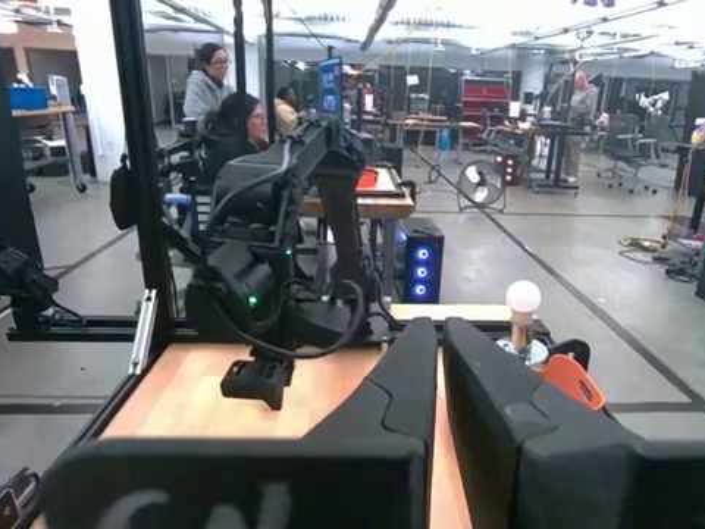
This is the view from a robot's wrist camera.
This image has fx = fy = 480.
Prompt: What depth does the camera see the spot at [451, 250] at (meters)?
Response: 4.289 m

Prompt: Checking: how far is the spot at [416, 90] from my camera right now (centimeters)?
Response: 493.7 cm

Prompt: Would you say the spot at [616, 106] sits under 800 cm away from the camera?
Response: yep

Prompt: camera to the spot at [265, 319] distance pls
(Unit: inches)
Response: 17.7 in

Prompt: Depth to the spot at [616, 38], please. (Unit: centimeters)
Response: 473.2 cm

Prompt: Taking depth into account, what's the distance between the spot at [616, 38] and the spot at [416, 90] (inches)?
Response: 84.4 in

